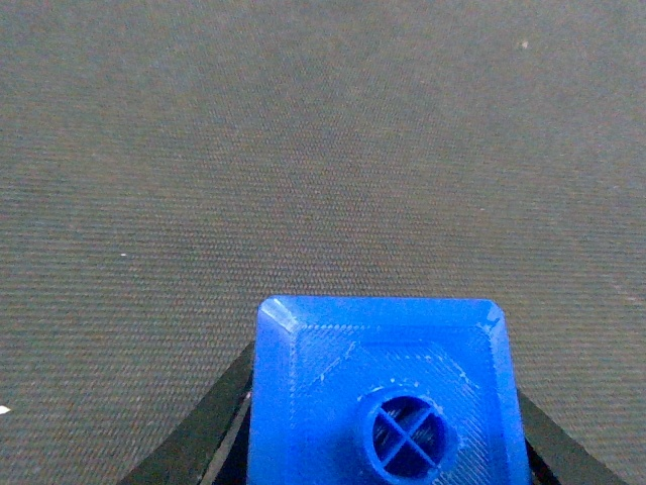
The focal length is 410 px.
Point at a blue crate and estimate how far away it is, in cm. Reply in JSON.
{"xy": [389, 391], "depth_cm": 6.5}
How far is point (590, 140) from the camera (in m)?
0.206
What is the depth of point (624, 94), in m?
0.229
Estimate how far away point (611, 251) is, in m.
0.174
